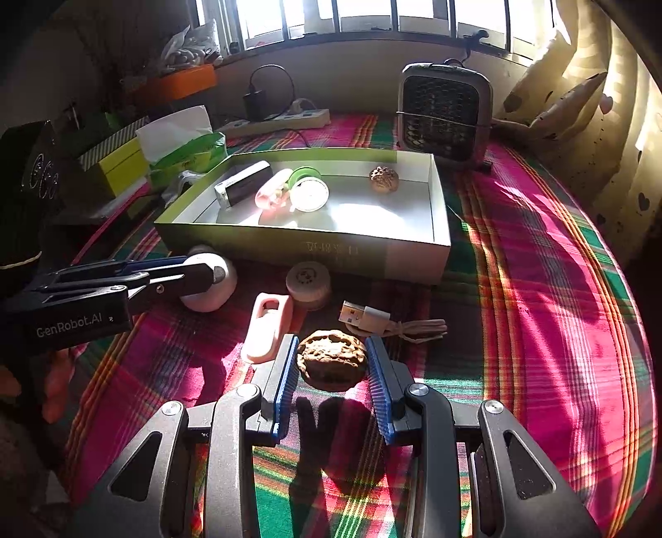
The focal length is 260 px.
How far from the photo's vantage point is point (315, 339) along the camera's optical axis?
11.2 cm

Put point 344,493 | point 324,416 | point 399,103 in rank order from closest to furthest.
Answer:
point 344,493
point 324,416
point 399,103

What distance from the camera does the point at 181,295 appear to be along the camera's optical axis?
0.128 metres

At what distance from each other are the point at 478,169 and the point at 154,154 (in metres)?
0.476

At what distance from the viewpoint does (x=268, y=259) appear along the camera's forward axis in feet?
0.599

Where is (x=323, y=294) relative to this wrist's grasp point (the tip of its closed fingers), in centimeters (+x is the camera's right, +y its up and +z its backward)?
(-0.4, 2.7, -2.0)

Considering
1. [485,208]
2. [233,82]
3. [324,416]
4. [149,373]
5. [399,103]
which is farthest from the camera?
[233,82]

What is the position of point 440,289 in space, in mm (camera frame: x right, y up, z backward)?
(74, -7, -159)

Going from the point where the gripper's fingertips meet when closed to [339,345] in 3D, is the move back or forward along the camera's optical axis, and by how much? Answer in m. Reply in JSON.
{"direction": "back", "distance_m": 0.024}

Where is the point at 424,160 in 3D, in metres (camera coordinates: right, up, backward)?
(0.098, 0.120, -0.228)

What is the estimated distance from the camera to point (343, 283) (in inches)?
6.71

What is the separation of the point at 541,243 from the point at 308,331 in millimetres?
224

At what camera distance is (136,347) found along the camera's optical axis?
15.0 cm

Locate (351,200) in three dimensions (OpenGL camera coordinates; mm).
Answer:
(22, 73, -233)

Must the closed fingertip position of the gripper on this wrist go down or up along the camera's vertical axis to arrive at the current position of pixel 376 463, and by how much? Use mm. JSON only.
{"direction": "down", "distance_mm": 51}

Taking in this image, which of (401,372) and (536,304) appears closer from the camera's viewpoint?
(401,372)

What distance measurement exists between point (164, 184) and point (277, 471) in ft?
1.260

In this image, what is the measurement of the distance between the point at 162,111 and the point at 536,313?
0.796 meters

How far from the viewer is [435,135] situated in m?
0.249

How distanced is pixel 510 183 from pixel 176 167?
46.8 centimetres

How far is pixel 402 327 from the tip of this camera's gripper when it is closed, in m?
0.041

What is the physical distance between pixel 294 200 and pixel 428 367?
171 mm

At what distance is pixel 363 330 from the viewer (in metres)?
0.142

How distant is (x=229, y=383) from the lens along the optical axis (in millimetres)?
130

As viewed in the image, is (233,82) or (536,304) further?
(233,82)

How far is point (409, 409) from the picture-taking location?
73mm
